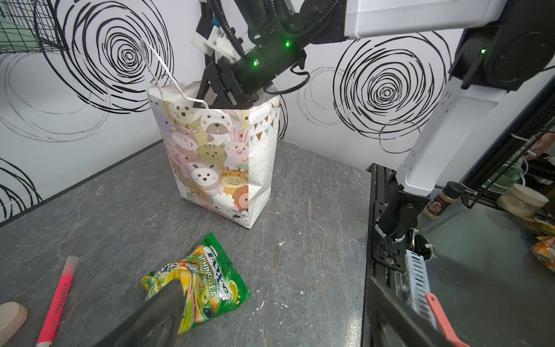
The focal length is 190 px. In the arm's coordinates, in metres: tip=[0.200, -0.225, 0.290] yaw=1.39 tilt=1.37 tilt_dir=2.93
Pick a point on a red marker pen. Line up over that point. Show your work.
Red marker pen: at (49, 329)
Going straight down, the gripper lands: below the picture
Error right in the picture ~ -0.295 m
Error up in the picture ~ 0.048 m
Picture right, in the arm's axes = (cos(yaw), sin(yaw)) = (cos(1.39), sin(1.39)) = (0.180, 0.984)
Picture up, in the arm's axes = (-sin(yaw), cos(yaw)) = (-0.984, 0.180)
Move = error right * picture right + error up * picture up = -0.295 * (0.180, 0.984) + 0.048 * (-0.984, 0.180) = (-0.100, -0.282) m
Target = tip + move = (0.200, -0.225) + (-0.100, -0.282) = (0.100, -0.507) m
Distance to move = sqrt((-0.100)**2 + (-0.282)**2) = 0.299 m
Lined up before the move (within 0.02 m)? 0.299 >= 0.02, so no
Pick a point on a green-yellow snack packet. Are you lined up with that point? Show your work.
Green-yellow snack packet: at (216, 292)
Going straight down, the gripper lands: below the picture
Error right in the picture ~ -0.068 m
Error up in the picture ~ 0.097 m
Picture right, in the arm's axes = (cos(yaw), sin(yaw)) = (cos(1.39), sin(1.39)) = (0.180, 0.984)
Picture up, in the arm's axes = (-sin(yaw), cos(yaw)) = (-0.984, 0.180)
Move = error right * picture right + error up * picture up = -0.068 * (0.180, 0.984) + 0.097 * (-0.984, 0.180) = (-0.108, -0.049) m
Target = tip + move = (0.200, -0.225) + (-0.108, -0.049) = (0.092, -0.274) m
Distance to move = sqrt((-0.108)**2 + (-0.049)**2) = 0.119 m
Lined up (within 0.02 m)? 0.119 >= 0.02, so no
